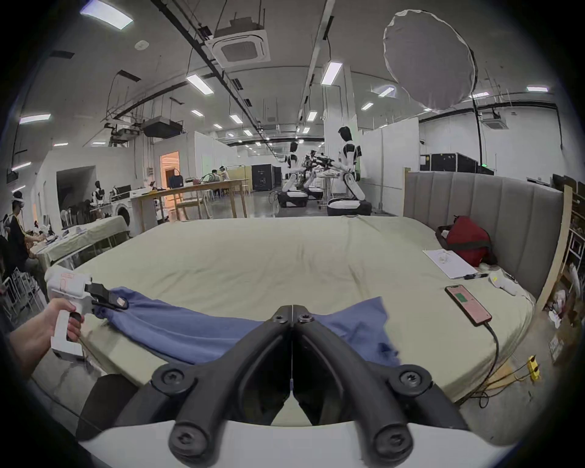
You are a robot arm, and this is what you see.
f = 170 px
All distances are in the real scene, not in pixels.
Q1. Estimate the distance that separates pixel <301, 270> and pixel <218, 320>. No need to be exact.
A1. 29 cm

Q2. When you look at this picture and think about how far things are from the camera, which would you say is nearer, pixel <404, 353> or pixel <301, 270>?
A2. pixel <404, 353>

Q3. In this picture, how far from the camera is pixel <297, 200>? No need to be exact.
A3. 388 cm

